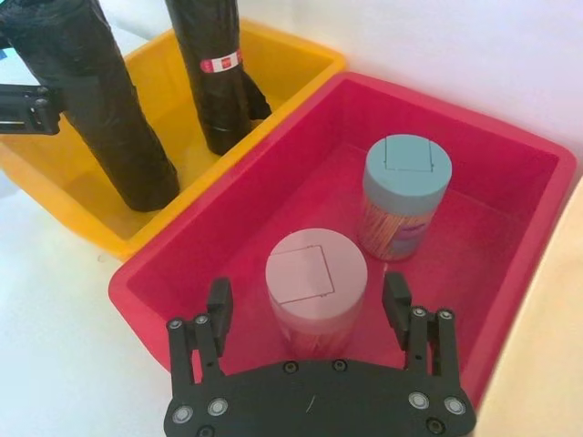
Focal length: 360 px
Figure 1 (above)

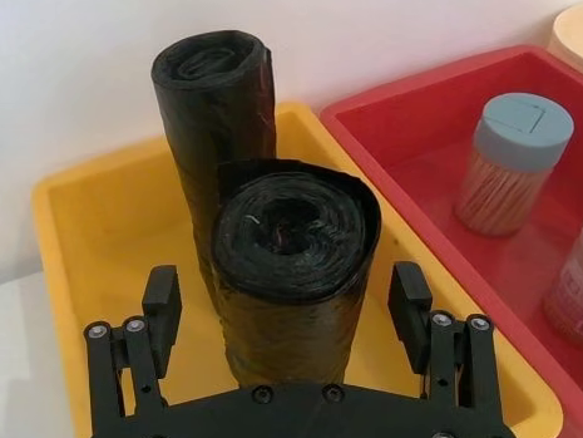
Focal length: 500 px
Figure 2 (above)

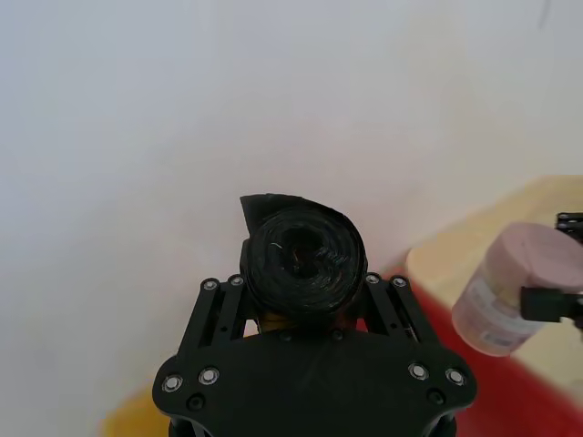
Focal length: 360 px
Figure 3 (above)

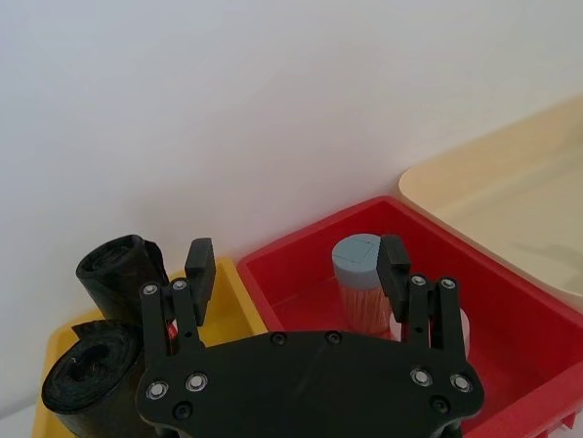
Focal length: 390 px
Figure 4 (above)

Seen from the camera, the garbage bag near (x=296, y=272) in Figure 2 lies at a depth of 13 centimeters.
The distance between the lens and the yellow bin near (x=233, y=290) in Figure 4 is 35 centimeters.
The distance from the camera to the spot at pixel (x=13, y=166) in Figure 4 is 28 centimeters.
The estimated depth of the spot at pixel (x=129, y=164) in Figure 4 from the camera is 31 centimeters.
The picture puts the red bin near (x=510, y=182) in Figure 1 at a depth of 25 centimeters.
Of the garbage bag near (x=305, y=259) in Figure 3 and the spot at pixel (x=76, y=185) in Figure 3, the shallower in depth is the garbage bag near (x=305, y=259) in Figure 3.
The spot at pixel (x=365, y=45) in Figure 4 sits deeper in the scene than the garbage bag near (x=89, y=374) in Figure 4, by 19 centimeters.
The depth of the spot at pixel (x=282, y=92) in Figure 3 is 30 centimeters.
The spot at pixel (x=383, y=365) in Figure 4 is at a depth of 11 centimeters.
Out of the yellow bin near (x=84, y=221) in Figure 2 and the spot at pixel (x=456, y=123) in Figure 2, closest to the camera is the yellow bin near (x=84, y=221) in Figure 2.
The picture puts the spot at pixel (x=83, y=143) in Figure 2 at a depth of 29 centimeters.
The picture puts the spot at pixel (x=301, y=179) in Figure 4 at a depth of 40 centimeters.
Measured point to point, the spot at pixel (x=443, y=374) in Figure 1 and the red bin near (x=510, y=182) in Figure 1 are 19 centimeters apart.
